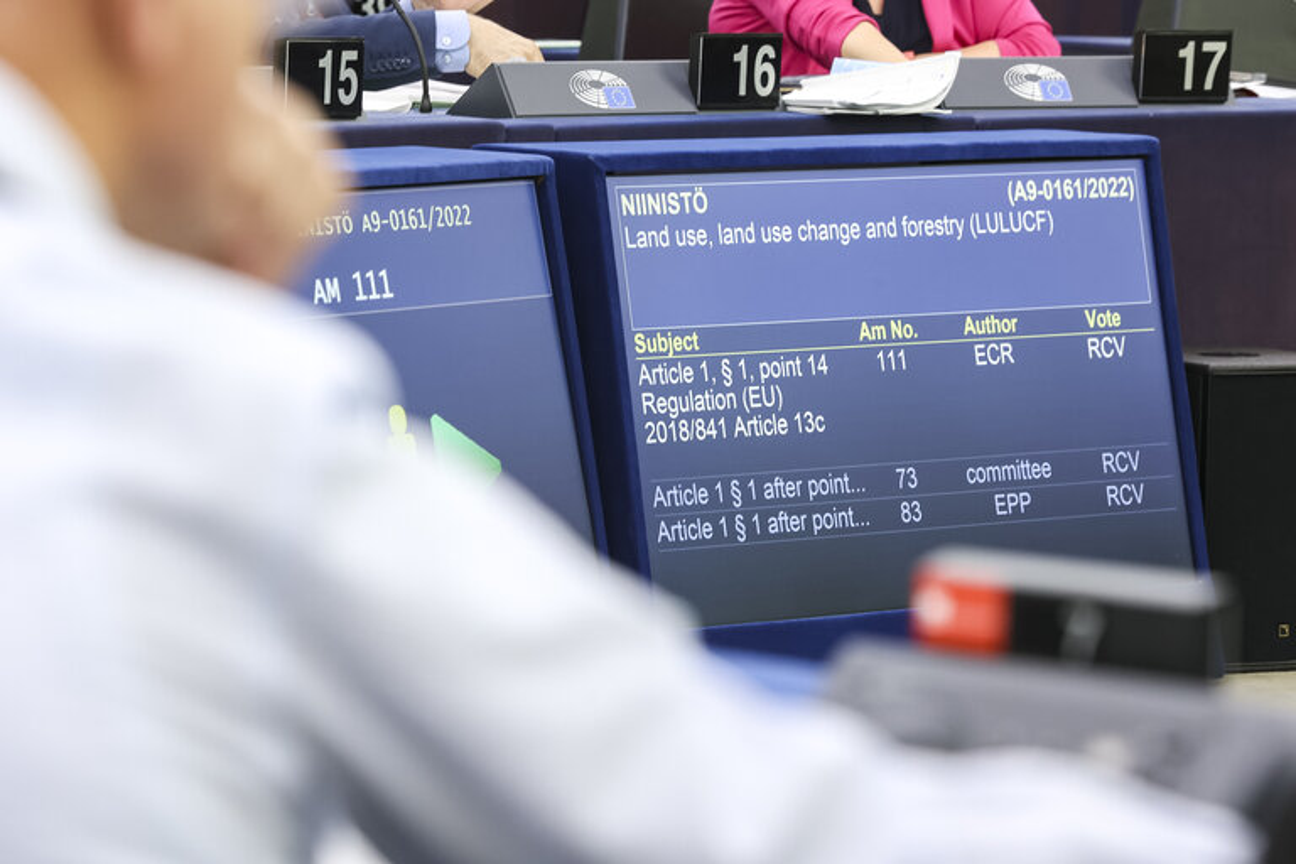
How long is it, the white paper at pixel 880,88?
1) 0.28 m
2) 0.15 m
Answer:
1) 0.28 m
